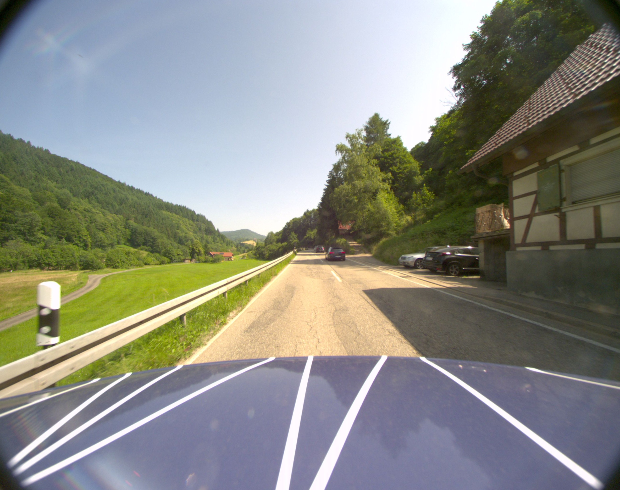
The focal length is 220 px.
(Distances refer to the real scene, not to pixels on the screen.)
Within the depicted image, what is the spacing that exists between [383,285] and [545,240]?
513cm

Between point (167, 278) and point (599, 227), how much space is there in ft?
277

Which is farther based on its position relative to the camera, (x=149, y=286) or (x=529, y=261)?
(x=149, y=286)

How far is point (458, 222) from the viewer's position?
1999cm

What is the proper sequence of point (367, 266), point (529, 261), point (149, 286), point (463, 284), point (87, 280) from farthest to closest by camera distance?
point (87, 280) → point (149, 286) → point (367, 266) → point (463, 284) → point (529, 261)

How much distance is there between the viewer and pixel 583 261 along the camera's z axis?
4.62 metres

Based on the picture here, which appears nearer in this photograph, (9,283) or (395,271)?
(395,271)

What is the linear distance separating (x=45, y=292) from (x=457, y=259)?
3147 inches

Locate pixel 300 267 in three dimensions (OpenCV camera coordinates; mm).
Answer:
(-864, 1582, 17401)

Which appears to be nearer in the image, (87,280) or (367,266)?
(367,266)

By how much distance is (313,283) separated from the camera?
1010 centimetres

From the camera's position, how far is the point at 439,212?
104ft

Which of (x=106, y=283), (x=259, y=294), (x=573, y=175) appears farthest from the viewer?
(x=106, y=283)

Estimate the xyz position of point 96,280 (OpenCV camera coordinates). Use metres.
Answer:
(-68.27, 10.47, 69.13)

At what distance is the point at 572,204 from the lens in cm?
492

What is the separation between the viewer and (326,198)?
64.9 m

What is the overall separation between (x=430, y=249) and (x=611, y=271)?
40.7ft

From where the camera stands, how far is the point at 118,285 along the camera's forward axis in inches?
2327

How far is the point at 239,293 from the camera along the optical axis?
655cm

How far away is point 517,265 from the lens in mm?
6091

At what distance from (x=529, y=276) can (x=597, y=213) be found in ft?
6.44

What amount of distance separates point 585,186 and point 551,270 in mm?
1919

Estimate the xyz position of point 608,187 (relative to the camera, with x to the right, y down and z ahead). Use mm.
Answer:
(5900, -1190, 4324)
